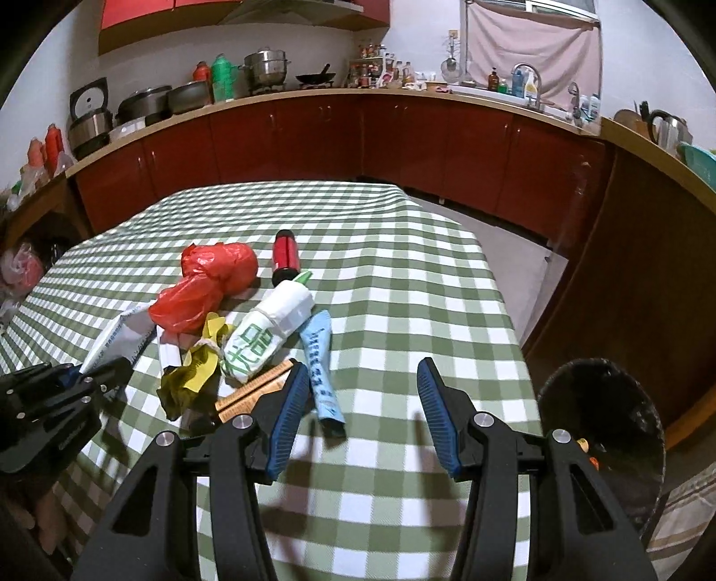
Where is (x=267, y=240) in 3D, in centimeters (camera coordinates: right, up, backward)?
(-10.1, 6.5, -27.8)

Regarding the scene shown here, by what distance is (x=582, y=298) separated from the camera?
1.413ft

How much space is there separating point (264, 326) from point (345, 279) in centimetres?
8.7

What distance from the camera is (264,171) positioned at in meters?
1.330

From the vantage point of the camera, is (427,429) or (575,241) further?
(575,241)

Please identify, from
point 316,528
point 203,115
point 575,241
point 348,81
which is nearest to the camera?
point 316,528

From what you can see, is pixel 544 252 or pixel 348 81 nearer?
pixel 544 252

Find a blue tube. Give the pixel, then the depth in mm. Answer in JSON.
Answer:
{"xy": [320, 358], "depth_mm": 144}

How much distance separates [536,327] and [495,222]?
1.255 meters

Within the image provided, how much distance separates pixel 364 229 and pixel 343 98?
67.95 inches

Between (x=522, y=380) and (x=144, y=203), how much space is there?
1403 mm

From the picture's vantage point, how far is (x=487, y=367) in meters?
0.157

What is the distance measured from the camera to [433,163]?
156.5 centimetres

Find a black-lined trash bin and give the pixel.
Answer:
[600,429]

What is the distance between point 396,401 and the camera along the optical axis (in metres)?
0.141

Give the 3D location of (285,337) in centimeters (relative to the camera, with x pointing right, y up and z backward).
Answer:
(-4.8, -2.3, -16.6)

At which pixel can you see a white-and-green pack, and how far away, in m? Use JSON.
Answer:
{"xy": [264, 331], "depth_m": 0.155}

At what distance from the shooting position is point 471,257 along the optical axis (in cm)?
24.7

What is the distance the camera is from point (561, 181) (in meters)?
1.103

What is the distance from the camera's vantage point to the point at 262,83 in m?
1.216
